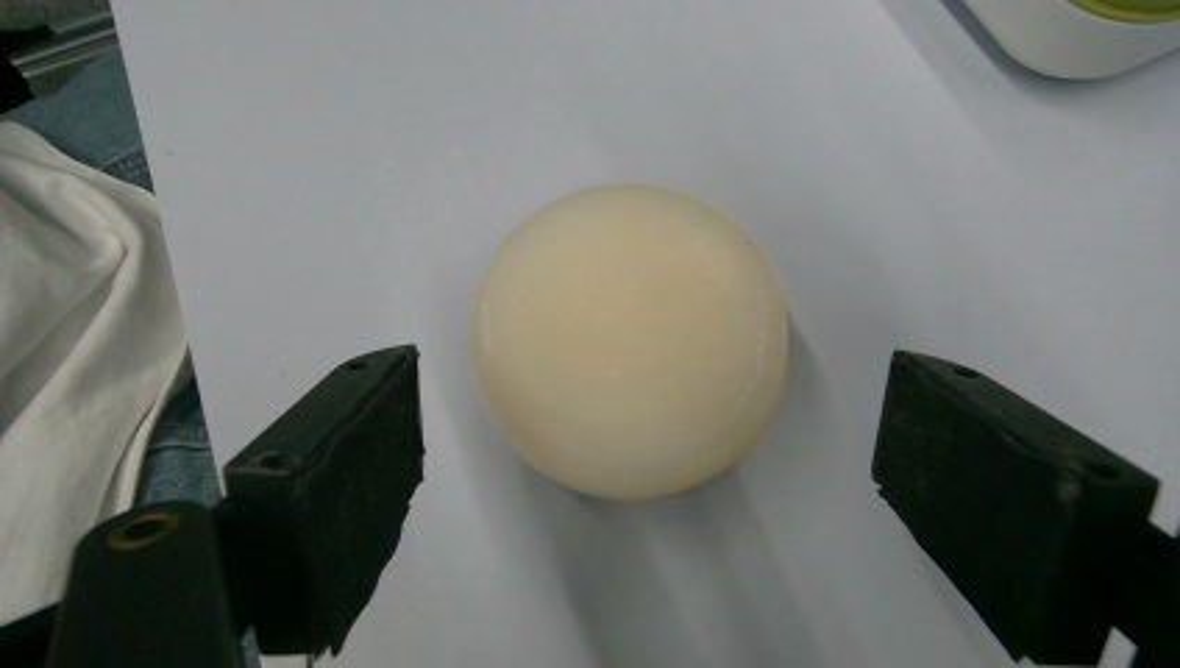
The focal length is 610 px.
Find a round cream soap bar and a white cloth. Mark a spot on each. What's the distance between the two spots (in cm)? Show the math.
Round cream soap bar: pixel (630, 338), depth ~ 11.5 cm
White cloth: pixel (70, 349), depth ~ 24.5 cm
Offset in the image plane ~ 21.9 cm
Depth offset = 24.5 - 11.5 = 13.0 cm
Total distance = sqrt(offset in the image plane**2 + depth offset**2) = sqrt(21.9**2 + 13.0**2) = 25.5 cm
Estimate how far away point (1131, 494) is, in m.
0.061
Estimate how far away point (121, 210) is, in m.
0.279
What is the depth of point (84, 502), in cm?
22.8
